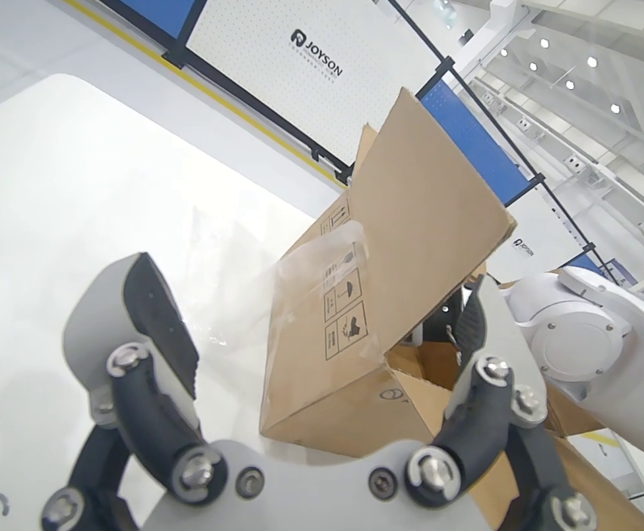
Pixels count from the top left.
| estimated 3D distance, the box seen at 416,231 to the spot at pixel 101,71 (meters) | 1.9 |
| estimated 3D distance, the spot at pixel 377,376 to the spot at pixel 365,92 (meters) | 2.4 |
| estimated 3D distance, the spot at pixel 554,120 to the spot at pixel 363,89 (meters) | 7.1 |
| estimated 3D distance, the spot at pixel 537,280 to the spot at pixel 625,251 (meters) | 8.1 |
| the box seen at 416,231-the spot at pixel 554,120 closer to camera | box seen at 416,231 |
